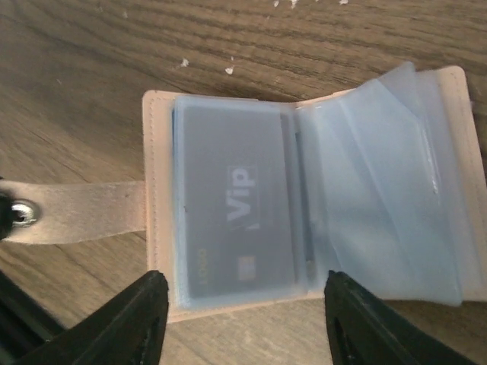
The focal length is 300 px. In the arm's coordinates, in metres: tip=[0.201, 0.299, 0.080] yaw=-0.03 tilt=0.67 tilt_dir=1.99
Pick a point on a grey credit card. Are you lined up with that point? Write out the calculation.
Grey credit card: pixel (233, 237)
Going straight down, the gripper lands at: (278, 270)
Error right in the image ≈ -0.017 m
Error up in the image ≈ 0.015 m
Image right, in the arm's axes = (cos(yaw), sin(yaw)) = (cos(-0.03), sin(-0.03)) = (1.000, -0.030)
Image up, in the arm's axes = (-sin(yaw), cos(yaw)) = (0.030, 1.000)
Move = error right · image right + error up · image up = -0.017 · (1.000, -0.030) + 0.015 · (0.030, 1.000) = (-0.017, 0.016) m
Goal = tip + move = (0.201, 0.299) + (-0.017, 0.016) = (0.184, 0.315) m
Length of the move = √((-0.017)² + 0.016²) = 0.023 m
Lined up (within 0.02 m)? 0.023 ≥ 0.02, so no
